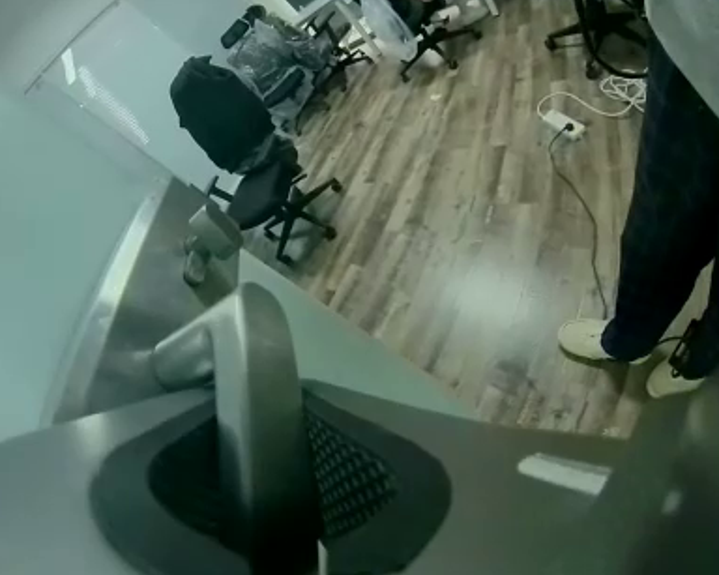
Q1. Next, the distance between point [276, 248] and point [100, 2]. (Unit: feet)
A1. 9.6 feet

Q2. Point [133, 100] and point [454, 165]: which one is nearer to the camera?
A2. Point [454, 165]

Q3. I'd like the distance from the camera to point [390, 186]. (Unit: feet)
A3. 4.8 feet

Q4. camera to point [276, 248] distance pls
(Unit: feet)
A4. 5.8 feet

